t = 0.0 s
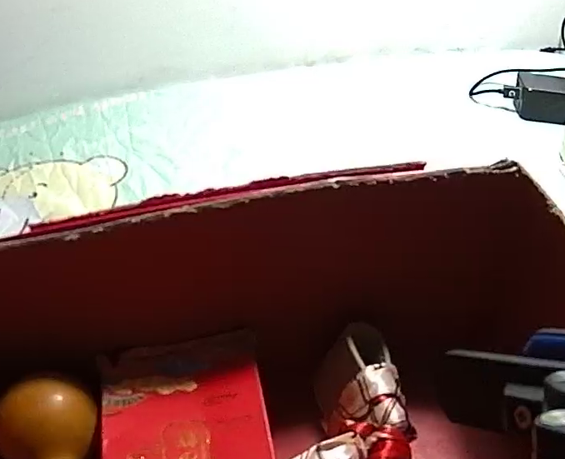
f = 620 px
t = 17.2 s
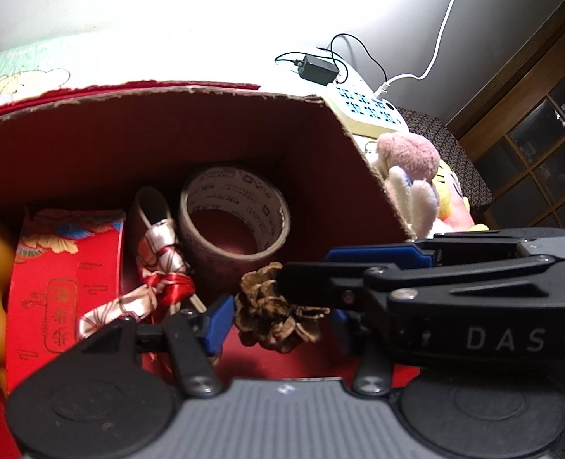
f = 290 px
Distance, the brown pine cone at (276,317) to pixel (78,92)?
Roughly 160 mm.
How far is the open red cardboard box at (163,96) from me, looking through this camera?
Roughly 138 mm.
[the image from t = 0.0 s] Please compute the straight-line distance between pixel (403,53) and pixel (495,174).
Roughly 443 mm.
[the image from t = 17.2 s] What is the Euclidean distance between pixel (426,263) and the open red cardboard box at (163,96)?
Roughly 164 mm.
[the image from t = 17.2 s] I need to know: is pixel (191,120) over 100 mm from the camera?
Yes.
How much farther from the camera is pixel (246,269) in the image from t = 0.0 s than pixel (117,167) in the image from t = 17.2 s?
136 mm.
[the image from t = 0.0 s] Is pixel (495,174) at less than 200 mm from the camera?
No.
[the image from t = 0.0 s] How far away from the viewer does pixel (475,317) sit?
Roughly 363 mm.
